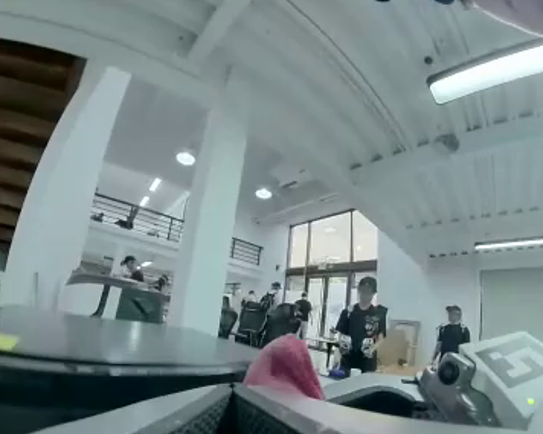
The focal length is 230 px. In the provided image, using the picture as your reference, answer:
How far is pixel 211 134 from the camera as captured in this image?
1543mm

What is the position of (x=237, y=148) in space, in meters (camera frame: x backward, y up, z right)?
(-1.531, 0.457, -0.215)

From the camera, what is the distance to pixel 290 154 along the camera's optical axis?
224.2 centimetres

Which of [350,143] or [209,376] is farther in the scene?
[350,143]

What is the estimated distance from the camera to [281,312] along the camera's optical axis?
7.475 feet

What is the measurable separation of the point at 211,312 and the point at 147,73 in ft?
5.46

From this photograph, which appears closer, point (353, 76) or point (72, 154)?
point (72, 154)

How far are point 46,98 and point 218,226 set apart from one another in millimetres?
1836

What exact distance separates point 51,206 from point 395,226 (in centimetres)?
408.6

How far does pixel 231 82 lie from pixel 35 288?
1919 millimetres

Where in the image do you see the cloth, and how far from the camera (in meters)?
(284, 366), 0.115 meters

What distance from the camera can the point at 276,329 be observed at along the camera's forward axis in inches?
87.09

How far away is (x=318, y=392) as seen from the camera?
0.363 ft

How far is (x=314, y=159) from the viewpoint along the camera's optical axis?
227.6 centimetres

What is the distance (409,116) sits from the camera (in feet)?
6.33

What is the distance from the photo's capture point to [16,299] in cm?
65.5

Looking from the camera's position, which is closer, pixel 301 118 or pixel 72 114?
pixel 72 114

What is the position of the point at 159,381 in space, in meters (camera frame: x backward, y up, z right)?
(-0.146, -0.137, -0.092)
